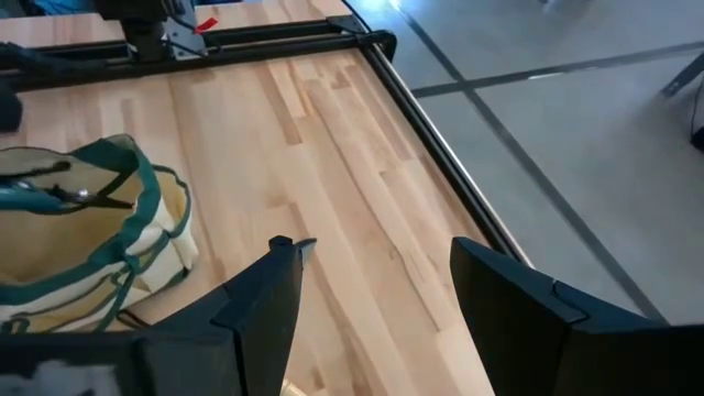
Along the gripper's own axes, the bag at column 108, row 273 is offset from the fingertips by 19.5 cm to the left, 9.6 cm down and 13.7 cm forward.
